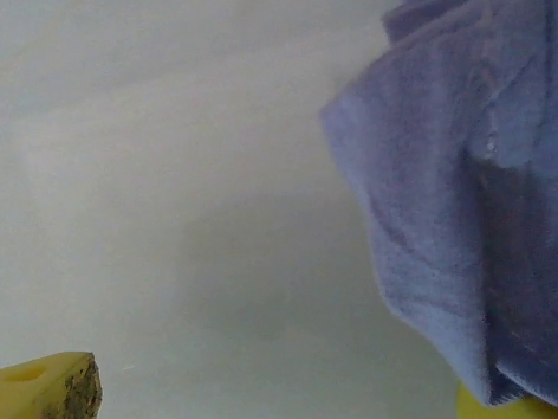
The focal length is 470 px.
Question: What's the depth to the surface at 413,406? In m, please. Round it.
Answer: 0.10 m

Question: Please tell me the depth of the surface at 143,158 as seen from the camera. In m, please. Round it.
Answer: 0.11 m

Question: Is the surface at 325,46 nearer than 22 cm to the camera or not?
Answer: Yes

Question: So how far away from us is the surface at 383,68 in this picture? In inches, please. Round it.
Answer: 3 in

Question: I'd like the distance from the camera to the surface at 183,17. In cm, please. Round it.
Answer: 10 cm

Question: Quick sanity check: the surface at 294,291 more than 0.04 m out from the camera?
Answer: Yes

